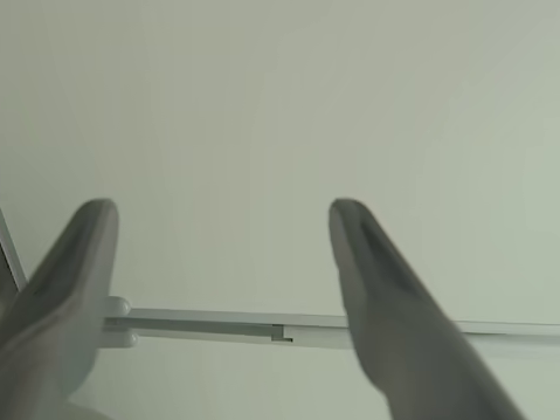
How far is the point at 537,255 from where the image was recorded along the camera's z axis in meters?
0.811

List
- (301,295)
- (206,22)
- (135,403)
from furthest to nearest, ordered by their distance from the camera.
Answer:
(135,403) → (301,295) → (206,22)

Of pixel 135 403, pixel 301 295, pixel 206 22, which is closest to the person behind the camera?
pixel 206 22

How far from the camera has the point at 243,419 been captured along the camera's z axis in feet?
3.545

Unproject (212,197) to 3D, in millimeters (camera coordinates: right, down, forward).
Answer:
(-93, -18, 779)

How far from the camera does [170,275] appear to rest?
2.873 feet

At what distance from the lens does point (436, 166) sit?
73.2 centimetres

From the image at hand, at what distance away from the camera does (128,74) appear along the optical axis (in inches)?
26.36

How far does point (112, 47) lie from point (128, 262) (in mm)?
346

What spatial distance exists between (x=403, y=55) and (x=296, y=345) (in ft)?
1.681

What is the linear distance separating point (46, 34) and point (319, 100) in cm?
33.2

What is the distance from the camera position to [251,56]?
65.1cm

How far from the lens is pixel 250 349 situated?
37.95 inches

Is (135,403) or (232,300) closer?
(232,300)

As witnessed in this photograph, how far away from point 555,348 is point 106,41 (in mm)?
778

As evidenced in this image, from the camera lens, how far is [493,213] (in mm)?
773

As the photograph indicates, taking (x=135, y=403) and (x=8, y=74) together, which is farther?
(x=135, y=403)

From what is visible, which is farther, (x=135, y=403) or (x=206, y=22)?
(x=135, y=403)

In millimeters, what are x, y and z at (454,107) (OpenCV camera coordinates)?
(205, -122, 681)

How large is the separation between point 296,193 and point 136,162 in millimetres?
217

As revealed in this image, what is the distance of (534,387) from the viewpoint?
94.8 cm

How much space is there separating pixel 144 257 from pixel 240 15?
15.91 inches

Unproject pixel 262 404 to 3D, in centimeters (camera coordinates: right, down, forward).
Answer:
(-3.2, 34.7, 104.8)
